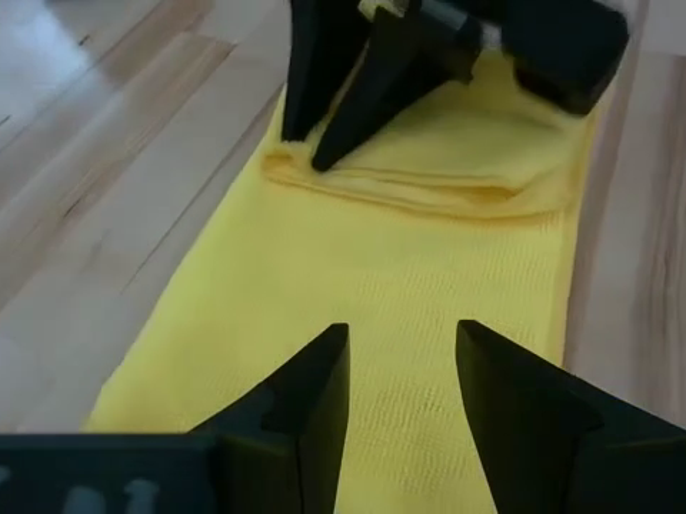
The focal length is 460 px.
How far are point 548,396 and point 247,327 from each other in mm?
129

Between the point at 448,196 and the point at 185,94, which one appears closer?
the point at 448,196

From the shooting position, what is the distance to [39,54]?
301 mm

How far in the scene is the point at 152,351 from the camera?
0.17 metres

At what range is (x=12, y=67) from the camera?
0.971 feet

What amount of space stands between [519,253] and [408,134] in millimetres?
74

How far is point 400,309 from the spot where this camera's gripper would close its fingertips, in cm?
6.9

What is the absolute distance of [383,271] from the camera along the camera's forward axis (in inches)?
7.33

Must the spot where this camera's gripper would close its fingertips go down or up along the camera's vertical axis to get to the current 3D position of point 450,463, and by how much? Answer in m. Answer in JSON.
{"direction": "down", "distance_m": 0.046}

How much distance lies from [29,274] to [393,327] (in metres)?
0.16

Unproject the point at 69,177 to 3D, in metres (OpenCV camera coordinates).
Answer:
(-0.139, -0.040, 0.238)

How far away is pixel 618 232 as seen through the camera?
0.623ft

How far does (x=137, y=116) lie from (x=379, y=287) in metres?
0.17

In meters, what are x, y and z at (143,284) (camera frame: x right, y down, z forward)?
(-0.085, 0.012, 0.198)

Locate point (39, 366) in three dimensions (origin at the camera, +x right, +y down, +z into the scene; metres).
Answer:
(-0.119, 0.043, 0.182)

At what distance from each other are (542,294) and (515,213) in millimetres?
37

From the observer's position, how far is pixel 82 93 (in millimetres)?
275

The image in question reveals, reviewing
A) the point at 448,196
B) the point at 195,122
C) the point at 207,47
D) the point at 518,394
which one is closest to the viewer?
the point at 518,394

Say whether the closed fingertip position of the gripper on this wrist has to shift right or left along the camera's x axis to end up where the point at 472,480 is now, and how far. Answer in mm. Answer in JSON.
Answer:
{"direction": "right", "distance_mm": 27}

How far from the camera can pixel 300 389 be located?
0.234 feet

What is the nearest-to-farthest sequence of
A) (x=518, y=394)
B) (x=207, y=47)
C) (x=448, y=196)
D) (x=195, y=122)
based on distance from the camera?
(x=518, y=394), (x=448, y=196), (x=195, y=122), (x=207, y=47)

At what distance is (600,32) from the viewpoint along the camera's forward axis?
0.14m

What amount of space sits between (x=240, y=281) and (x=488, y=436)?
127 mm

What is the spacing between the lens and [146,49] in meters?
0.29

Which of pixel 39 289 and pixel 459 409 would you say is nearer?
pixel 459 409

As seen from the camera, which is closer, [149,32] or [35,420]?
[35,420]

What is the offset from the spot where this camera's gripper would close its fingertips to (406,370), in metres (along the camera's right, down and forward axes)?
(0.009, 0.020, 0.055)
